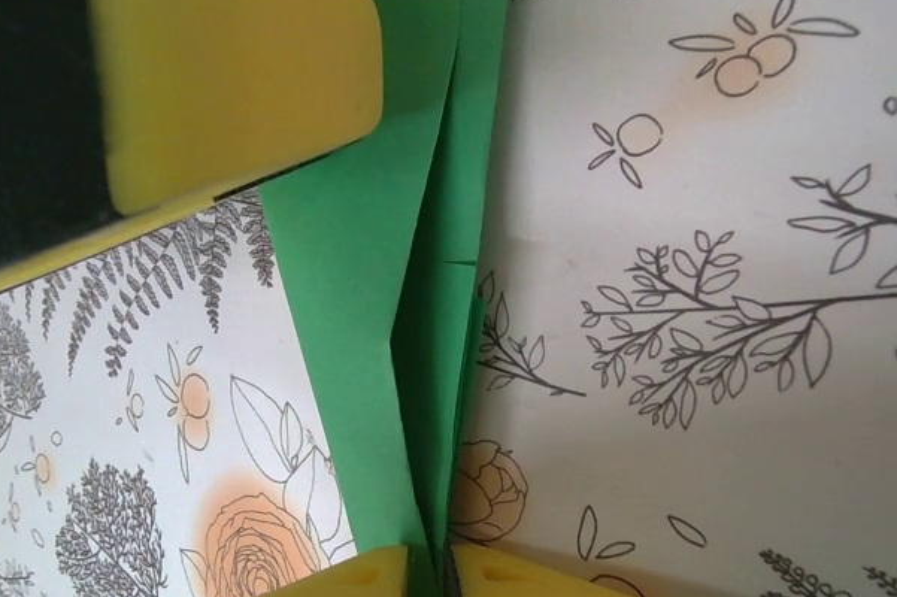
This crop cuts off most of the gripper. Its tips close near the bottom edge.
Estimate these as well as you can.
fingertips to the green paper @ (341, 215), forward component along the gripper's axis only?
1 inch.
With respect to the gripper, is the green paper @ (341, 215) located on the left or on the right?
Left.
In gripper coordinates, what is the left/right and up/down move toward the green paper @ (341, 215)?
It's 1.4 cm to the left and 5.2 cm up.
